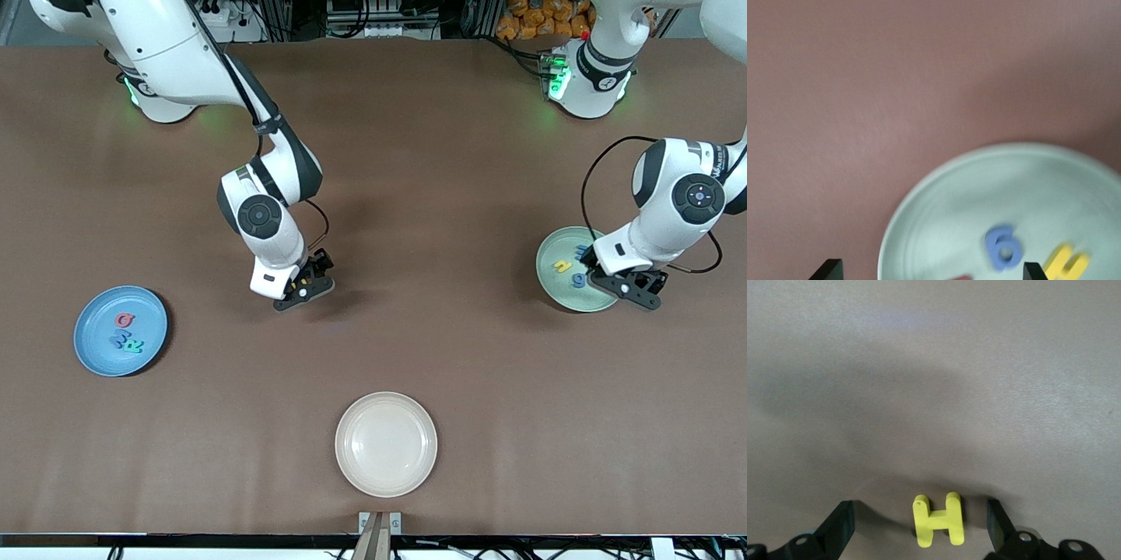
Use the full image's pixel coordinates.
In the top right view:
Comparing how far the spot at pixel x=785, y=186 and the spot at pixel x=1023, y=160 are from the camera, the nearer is the spot at pixel x=1023, y=160.
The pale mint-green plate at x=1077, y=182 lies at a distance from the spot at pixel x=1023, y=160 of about 0.041 m.
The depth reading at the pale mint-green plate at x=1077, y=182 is 0.207 m.
